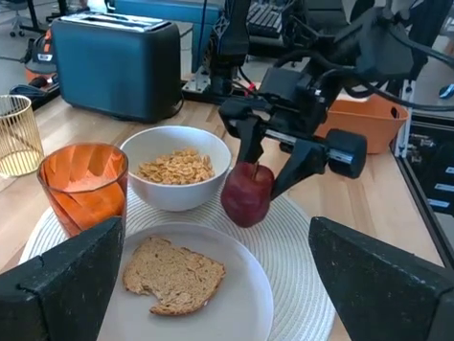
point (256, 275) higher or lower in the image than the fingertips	Lower
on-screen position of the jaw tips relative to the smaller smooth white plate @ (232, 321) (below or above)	Above
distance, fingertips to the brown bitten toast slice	238 mm
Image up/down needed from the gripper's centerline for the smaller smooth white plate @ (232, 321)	Down
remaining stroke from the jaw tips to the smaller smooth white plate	136 mm
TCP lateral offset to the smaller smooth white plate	Right 31 mm
